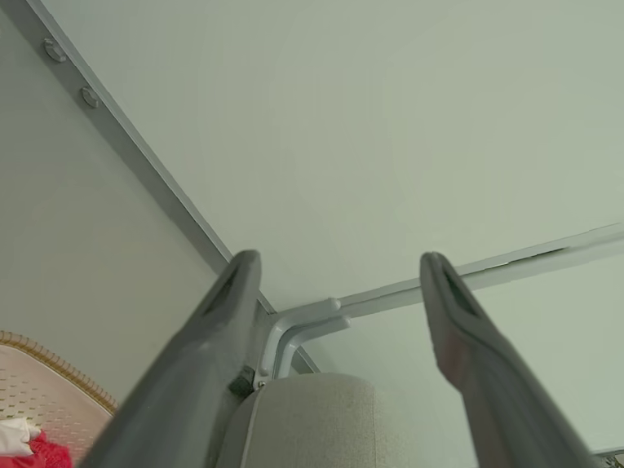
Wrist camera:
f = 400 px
**Question:** Could you tell me how far apart the point at (396, 49) and the point at (19, 350) really are? Give it in millimeters.
**Answer:** 570 mm.

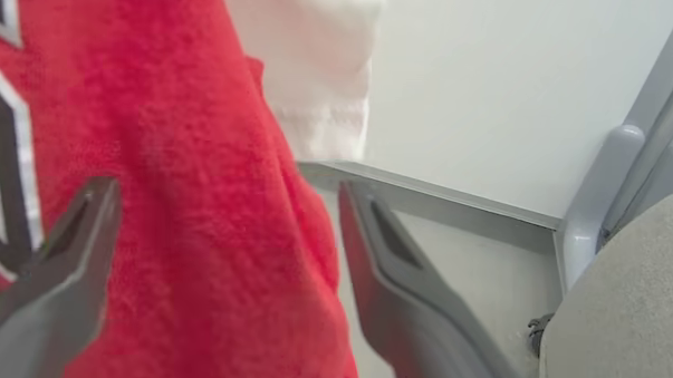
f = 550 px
**Question:** Could you tell me how far apart the point at (605, 310) and the point at (625, 78) really are? Give it in millimeters.
**Answer:** 334 mm.

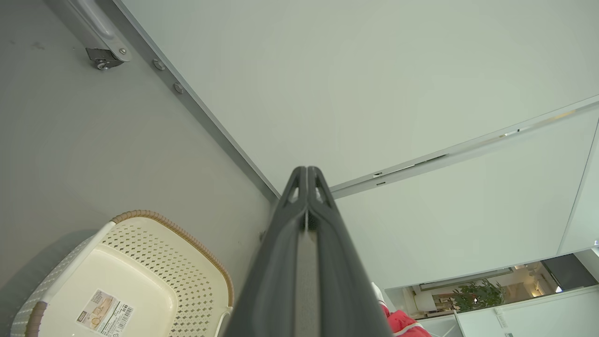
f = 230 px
**Question:** Could you tell me how far apart the point at (495, 130) and the point at (172, 302) really are? Give it in millimeters.
**Answer:** 1018 mm.

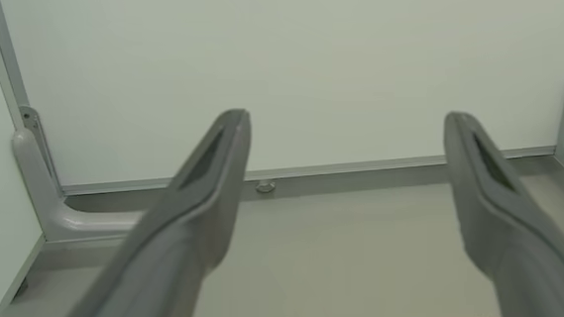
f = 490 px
**Question:** Could you tell me how far apart the point at (440, 292) and the point at (103, 187) really are? Give it in millimeters.
**Answer:** 585 mm.

